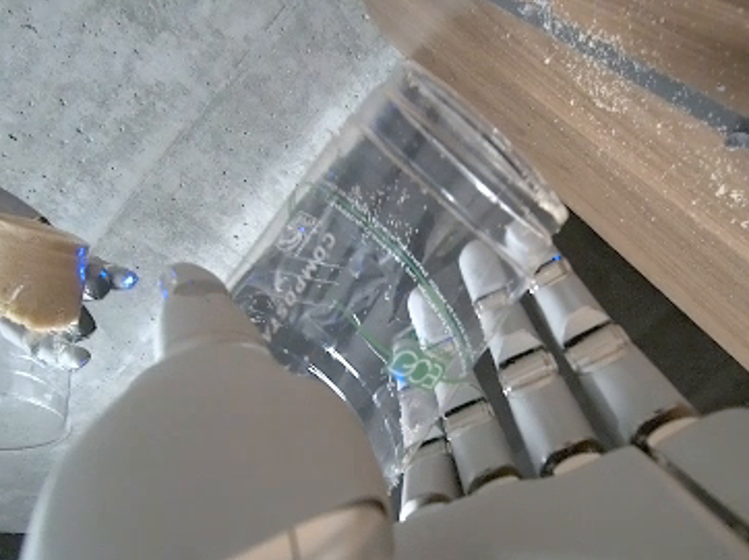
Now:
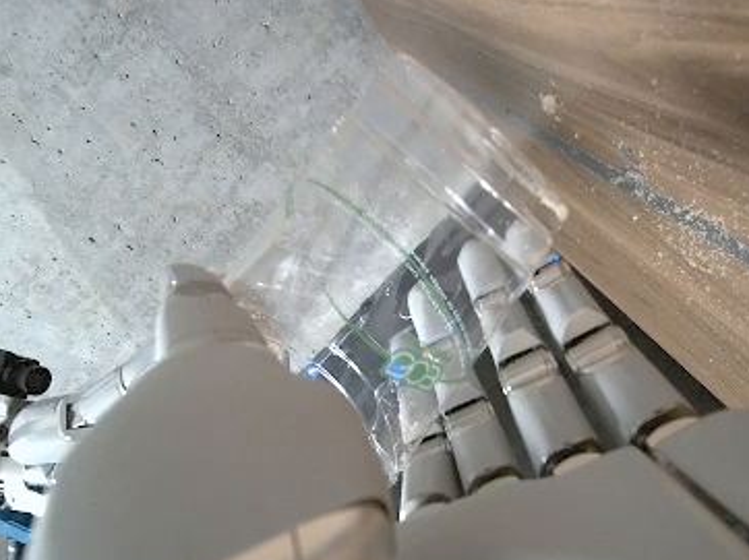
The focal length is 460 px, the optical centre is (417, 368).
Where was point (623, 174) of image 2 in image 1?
[531, 3]
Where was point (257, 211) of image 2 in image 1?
[161, 95]
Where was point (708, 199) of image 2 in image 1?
[606, 14]
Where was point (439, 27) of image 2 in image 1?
out of view
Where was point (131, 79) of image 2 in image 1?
out of view
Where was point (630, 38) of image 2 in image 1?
out of view
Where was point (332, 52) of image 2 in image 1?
out of view
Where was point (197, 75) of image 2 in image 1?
out of view
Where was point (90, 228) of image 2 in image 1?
out of view
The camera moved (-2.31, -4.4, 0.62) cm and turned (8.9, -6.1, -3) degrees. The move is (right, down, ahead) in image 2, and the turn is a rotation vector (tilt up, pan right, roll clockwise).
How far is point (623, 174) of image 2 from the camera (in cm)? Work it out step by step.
In image 1: (531, 3)
Lens distortion: small, but non-square pixels can throw off triangulation
Estimated depth ≈ 32.1 cm
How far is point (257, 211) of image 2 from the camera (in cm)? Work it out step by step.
In image 1: (161, 95)
Lens distortion: small, but non-square pixels can throw off triangulation
Estimated depth ≈ 88.4 cm
